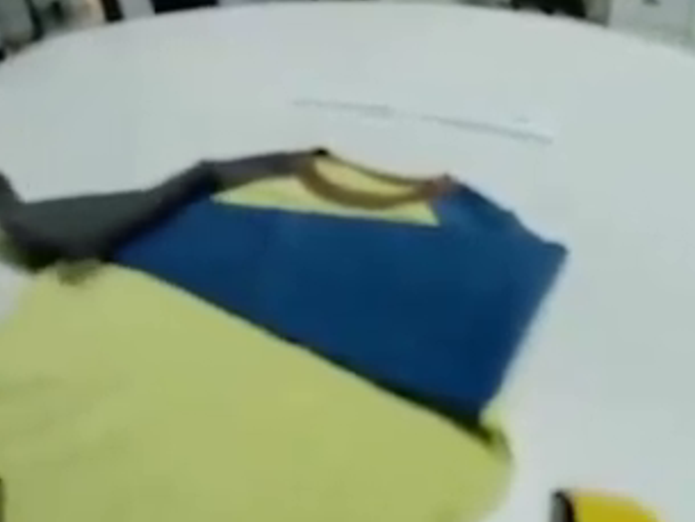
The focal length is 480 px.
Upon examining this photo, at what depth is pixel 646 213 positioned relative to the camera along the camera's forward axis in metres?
0.325

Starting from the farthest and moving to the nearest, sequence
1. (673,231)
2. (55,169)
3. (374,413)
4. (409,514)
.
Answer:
(55,169) → (673,231) → (374,413) → (409,514)

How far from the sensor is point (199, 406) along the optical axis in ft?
0.792

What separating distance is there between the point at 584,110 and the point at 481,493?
421 mm

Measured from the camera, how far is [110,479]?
0.208 metres

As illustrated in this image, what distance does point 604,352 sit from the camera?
0.242m

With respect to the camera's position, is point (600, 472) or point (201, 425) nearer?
point (600, 472)

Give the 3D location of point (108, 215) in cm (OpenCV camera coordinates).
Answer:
(-20.5, -4.0, 37.7)

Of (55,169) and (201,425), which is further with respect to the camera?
(55,169)

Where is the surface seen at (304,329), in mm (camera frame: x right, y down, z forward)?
(-25, 40, 276)

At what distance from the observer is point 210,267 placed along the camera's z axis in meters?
0.322

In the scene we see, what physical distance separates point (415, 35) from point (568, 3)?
7.953ft

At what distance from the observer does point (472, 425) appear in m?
0.220

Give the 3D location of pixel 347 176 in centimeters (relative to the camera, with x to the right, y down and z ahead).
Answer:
(0.1, -6.9, 39.2)

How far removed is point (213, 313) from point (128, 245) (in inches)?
4.43

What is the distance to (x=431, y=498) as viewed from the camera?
0.195 m

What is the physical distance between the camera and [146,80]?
709 mm

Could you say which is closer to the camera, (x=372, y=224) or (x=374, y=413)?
(x=374, y=413)

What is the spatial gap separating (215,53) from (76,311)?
23.95 inches

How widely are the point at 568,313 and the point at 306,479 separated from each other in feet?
0.579

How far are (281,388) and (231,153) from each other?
28.4 centimetres

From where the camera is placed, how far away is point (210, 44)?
81.1cm

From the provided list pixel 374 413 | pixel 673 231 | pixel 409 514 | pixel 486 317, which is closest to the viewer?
pixel 409 514
